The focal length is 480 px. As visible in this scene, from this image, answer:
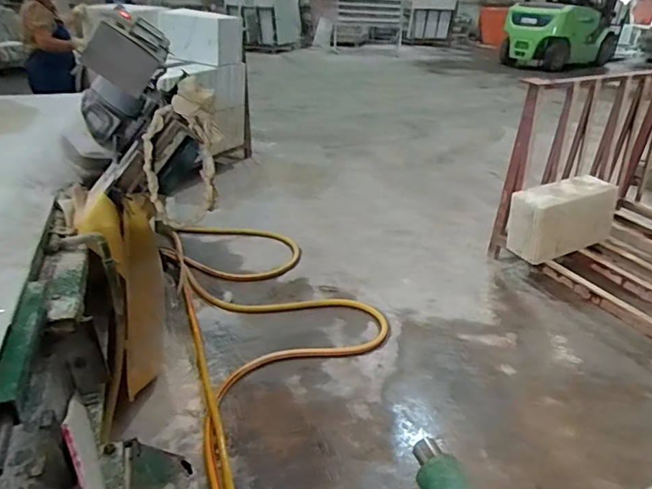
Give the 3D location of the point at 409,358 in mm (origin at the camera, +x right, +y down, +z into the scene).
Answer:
(350, 478, 1971)

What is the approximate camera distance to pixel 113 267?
1.407 metres

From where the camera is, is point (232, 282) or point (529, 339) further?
point (232, 282)

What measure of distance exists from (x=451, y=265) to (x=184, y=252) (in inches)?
55.78

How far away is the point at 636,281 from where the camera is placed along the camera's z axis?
7.476 feet

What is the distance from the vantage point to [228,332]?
6.835 ft

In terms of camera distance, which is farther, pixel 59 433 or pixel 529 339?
pixel 529 339

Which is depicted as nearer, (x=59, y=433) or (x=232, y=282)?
(x=59, y=433)

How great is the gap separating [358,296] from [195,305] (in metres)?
0.785

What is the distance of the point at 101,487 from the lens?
3.344 ft

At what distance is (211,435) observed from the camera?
5.255ft

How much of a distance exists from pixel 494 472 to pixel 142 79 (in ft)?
5.495

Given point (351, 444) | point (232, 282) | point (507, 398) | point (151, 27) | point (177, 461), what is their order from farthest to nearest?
point (232, 282)
point (507, 398)
point (351, 444)
point (151, 27)
point (177, 461)

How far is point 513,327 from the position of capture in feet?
7.322

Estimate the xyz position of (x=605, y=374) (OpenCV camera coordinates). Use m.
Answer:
(1.256, 0.587, 2.086)

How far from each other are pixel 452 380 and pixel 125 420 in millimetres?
1209

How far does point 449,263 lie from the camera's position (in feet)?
8.337

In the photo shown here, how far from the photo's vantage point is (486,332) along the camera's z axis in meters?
2.202

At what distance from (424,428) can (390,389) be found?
0.654 ft

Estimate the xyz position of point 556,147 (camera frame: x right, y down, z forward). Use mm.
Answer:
(1196, -504, 2446)

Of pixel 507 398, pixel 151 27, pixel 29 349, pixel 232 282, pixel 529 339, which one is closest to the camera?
pixel 29 349

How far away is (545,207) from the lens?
2.263 m

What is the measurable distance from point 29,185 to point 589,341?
2327mm
